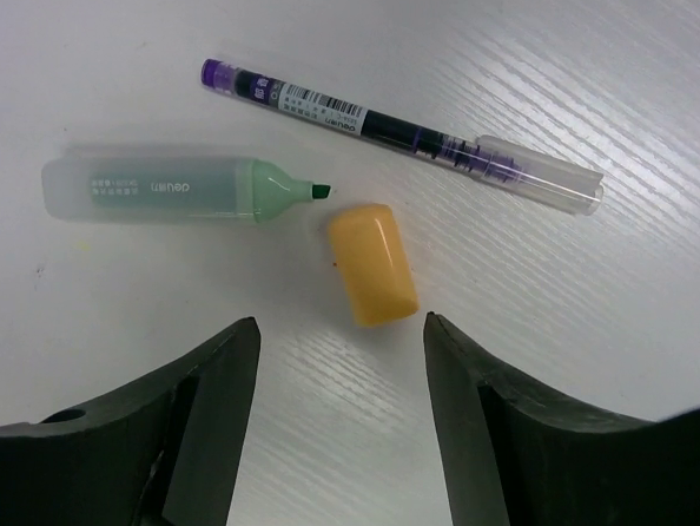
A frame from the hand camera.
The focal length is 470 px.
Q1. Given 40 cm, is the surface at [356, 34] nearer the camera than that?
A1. yes

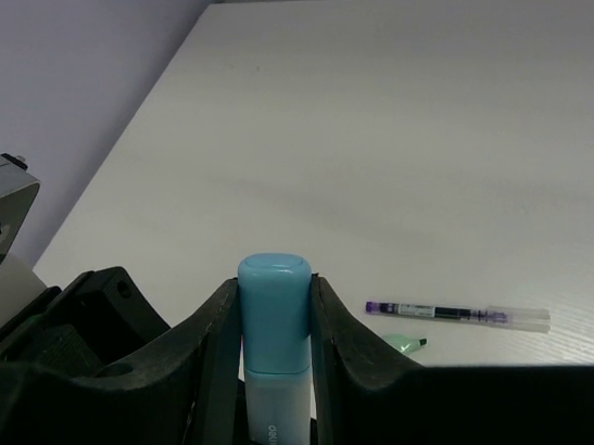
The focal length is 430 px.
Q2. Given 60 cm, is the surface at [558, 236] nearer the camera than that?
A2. yes

